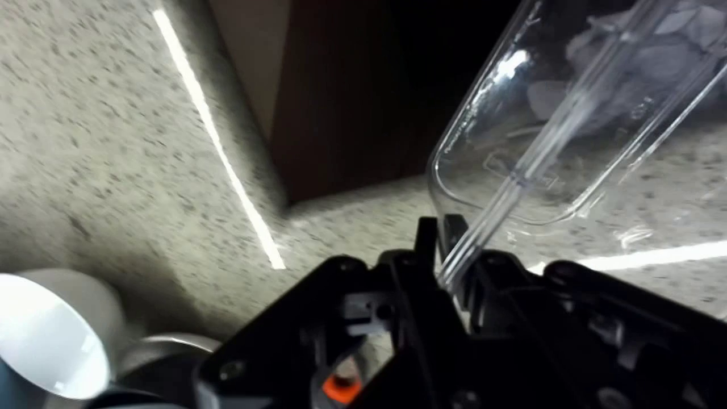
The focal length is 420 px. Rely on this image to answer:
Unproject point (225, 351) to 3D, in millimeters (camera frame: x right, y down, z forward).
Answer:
(-30, 32, 90)

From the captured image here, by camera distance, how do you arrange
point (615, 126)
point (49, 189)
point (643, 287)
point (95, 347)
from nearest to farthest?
point (615, 126) → point (643, 287) → point (95, 347) → point (49, 189)

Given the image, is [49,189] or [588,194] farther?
[49,189]

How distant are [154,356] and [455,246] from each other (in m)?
0.302

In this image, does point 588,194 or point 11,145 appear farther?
point 11,145

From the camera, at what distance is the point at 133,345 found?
34.4 centimetres

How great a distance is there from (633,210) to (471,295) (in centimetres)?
15.7

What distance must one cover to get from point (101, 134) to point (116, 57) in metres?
0.062

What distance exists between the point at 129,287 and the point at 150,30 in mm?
223

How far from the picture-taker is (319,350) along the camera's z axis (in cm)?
10.3

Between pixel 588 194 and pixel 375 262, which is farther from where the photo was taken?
pixel 375 262

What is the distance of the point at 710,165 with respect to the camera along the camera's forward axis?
224 mm

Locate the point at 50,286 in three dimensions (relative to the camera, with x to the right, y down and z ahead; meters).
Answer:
(-0.233, 0.060, 0.308)

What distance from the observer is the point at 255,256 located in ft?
1.046

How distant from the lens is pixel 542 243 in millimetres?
264

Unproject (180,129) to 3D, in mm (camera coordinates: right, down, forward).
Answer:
(-128, -52, 288)

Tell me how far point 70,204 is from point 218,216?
0.139 m

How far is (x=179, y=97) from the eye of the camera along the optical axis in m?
0.278

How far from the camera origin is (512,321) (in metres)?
0.105

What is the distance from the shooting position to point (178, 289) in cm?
35.4

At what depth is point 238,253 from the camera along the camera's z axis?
322mm

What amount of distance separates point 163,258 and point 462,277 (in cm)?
28.2

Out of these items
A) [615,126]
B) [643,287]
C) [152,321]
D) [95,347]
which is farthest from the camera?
[152,321]
